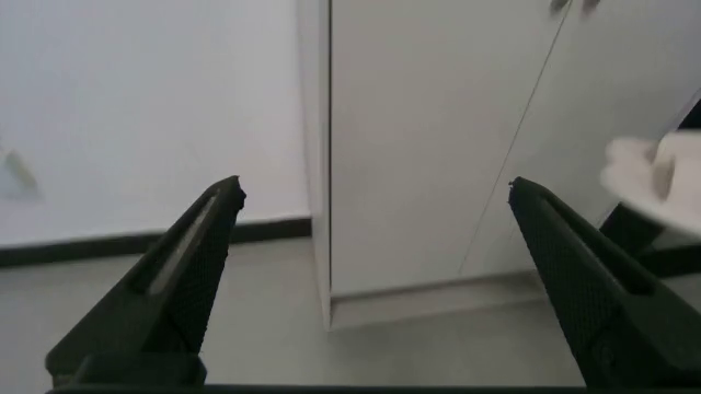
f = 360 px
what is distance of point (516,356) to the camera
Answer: approximately 61.9 cm
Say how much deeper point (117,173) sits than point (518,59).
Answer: approximately 27.7 cm
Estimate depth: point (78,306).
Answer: approximately 64.5 cm
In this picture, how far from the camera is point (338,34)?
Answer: approximately 29.4 cm
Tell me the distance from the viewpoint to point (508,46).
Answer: approximately 33.6 cm
